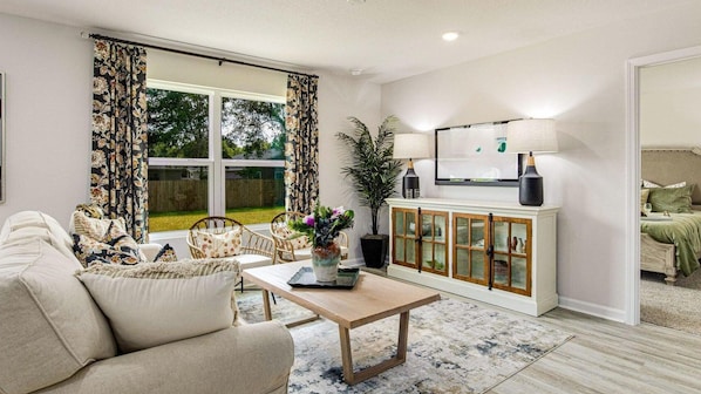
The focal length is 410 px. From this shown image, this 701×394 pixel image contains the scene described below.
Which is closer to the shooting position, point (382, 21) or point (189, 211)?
point (382, 21)

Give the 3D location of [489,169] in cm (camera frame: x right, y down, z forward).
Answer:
(148, -30, 443)

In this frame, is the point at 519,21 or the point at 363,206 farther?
the point at 363,206

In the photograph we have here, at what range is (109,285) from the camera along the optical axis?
1293mm

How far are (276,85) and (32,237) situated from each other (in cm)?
357

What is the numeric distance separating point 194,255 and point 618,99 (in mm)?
3915

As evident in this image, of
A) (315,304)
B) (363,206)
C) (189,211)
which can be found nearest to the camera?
(315,304)

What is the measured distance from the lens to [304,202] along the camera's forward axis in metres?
4.95

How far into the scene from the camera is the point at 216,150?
446 cm

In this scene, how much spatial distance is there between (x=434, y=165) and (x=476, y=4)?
228 centimetres

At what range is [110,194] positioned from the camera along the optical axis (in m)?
3.64

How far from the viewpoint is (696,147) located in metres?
6.18

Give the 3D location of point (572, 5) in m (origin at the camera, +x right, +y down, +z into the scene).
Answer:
(1.66, -1.43, 3.08)

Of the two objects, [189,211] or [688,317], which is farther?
[189,211]

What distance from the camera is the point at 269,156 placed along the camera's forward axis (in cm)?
495

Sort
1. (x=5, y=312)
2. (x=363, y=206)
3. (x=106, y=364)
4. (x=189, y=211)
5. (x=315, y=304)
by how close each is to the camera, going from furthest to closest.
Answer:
1. (x=363, y=206)
2. (x=189, y=211)
3. (x=315, y=304)
4. (x=106, y=364)
5. (x=5, y=312)

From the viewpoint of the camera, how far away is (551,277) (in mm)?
3816

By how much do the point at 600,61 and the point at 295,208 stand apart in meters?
3.34

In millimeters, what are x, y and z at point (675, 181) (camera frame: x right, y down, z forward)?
(4938, -242, 6315)

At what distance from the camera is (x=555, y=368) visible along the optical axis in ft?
8.65

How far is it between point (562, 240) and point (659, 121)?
13.9ft

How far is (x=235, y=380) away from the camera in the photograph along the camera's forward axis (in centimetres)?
132

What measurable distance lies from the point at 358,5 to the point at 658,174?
597 cm
